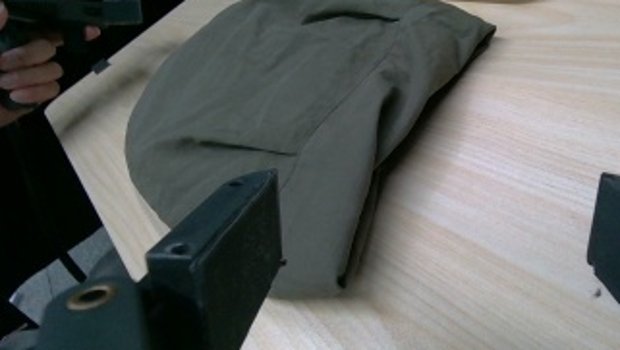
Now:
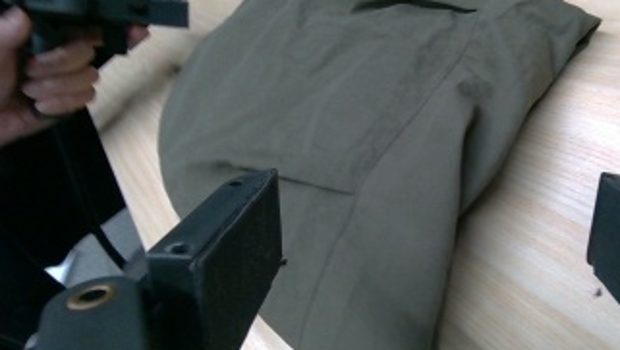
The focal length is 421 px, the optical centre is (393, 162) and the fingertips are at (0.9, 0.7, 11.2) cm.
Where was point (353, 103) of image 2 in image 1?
[298, 90]
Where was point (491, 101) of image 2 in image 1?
[408, 85]
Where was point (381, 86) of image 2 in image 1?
[321, 76]
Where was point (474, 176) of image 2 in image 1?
[388, 136]
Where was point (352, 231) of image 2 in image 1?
[293, 181]
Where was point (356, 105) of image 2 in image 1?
[301, 91]
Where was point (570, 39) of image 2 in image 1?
[471, 40]
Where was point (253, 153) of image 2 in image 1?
[215, 131]
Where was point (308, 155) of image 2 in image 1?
[259, 129]
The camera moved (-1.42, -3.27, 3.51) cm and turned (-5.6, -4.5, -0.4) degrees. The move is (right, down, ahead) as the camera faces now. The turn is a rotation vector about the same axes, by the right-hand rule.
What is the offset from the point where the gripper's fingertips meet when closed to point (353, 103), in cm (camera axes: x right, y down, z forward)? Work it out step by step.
In image 1: (298, 90)
Lens distortion: small
Corrected for the turn = (298, 90) rotated by (5.6, 4.5, 0.4) degrees = (331, 48)
Disparity in y = 48 - 103 = -55 px
Pixels from centre = 48 - 162 = -114 px
Depth = (focal length * move down - pixels from centre * move ahead) / disparity = (421 * (-3.27) - (-114) * 3.51) / (-55) = (-1376.67 - (-400.14)) / (-55) = -976.53 / (-55) = 17.8 cm
Right of the camera = (x - centre x) * depth / focal length = (353 - 393) * 17.8 / 421 = -1.7 cm
Down from the camera = (y - centre y) * depth / focal length = (103 - 162) * 17.8 / 421 = -2.5 cm
From the fingertips = (right, down, depth) - fingertips = (-1.7, -2.5, 17.8) - (0.9, 0.7, 11.2) = (-2.6, -3.2, 6.6) cm
Would the fingertips close on that exact spot? no
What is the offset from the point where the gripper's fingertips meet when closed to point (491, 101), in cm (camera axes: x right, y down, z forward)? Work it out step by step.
In image 1: (408, 85)
Lens distortion: small
Corrected for the turn = (408, 85) rotated by (5.6, 4.5, 0.4) degrees = (443, 41)
Disparity in y = 41 - 101 = -60 px
Pixels from centre = 41 - 162 = -121 px
Depth = (focal length * move down - pixels from centre * move ahead) / disparity = (421 * (-3.27) - (-121) * 3.51) / (-60) = (-1376.67 - (-424.71)) / (-60) = -951.96 / (-60) = 15.9 cm
Right of the camera = (x - centre x) * depth / focal length = (491 - 393) * 15.9 / 421 = 3.7 cm
Down from the camera = (y - centre y) * depth / focal length = (101 - 162) * 15.9 / 421 = -2.3 cm
From the fingertips = (right, down, depth) - fingertips = (3.7, -2.3, 15.9) - (0.9, 0.7, 11.2) = (2.8, -3.0, 4.7) cm
Would the fingertips close on that exact spot? no
